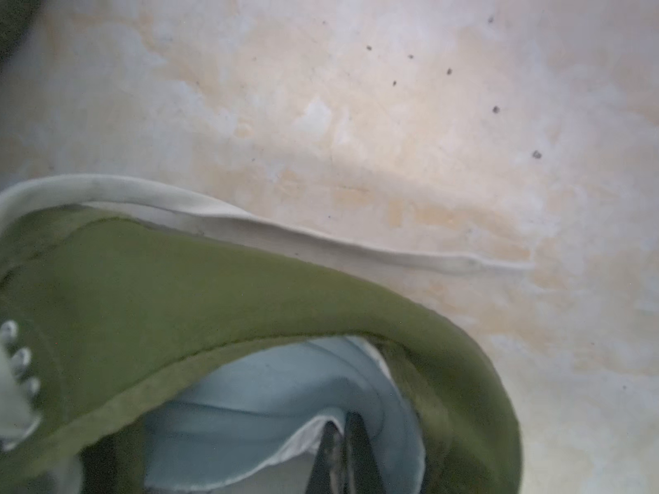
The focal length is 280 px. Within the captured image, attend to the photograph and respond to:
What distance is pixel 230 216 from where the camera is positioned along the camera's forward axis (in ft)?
0.394

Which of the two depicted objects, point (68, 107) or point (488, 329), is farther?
point (68, 107)

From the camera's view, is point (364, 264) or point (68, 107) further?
point (68, 107)

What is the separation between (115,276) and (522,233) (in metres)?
0.142

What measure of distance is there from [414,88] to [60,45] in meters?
0.161

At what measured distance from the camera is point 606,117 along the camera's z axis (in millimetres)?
101

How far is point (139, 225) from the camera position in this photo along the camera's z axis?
0.313 feet

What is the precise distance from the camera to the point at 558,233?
0.338 ft

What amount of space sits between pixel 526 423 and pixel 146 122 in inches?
7.93

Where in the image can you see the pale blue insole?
(254, 406)

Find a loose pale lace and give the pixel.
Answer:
(339,243)

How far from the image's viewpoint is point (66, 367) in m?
0.082

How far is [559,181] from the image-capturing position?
0.103m

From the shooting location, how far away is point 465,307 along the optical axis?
0.108 meters

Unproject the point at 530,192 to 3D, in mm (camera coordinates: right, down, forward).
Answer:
(79, -20, 105)

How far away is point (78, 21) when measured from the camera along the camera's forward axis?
137 mm

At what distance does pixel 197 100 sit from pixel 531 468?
201 mm

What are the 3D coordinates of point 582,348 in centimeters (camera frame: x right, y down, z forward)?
(9.9, 3.7, 10.1)
